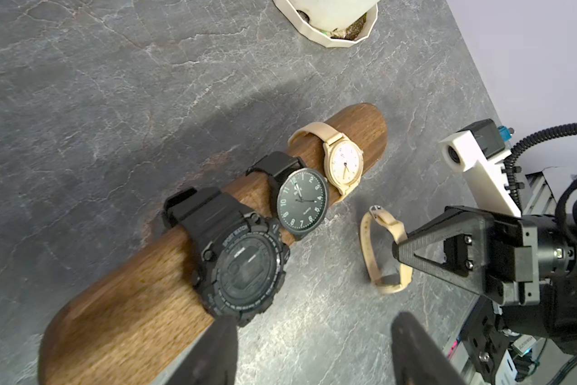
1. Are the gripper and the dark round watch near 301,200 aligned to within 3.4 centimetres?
Yes.
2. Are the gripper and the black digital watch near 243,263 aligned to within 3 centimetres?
No.
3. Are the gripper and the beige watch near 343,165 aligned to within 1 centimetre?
No.
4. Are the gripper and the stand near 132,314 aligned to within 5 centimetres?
No.
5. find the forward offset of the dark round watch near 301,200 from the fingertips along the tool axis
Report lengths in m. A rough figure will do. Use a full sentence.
Moving straight along its axis, the tool tip reaches the level of the dark round watch near 301,200 after 0.10 metres.
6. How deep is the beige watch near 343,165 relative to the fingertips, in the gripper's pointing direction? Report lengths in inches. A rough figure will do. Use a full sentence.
The forward distance from the fingertips along the gripper's pointing direction to the beige watch near 343,165 is 5 inches.
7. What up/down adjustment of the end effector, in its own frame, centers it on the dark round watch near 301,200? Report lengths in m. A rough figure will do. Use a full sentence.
For the arm to point straight at the dark round watch near 301,200, its up/down shift in gripper coordinates is 0.02 metres down.
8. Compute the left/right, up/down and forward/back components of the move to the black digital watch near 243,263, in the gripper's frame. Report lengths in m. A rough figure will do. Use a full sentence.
In the gripper's frame, the offset from the fingertips to the black digital watch near 243,263 is 0.03 metres to the left, 0.03 metres down and 0.06 metres forward.
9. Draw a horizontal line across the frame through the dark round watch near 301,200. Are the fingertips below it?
Yes.
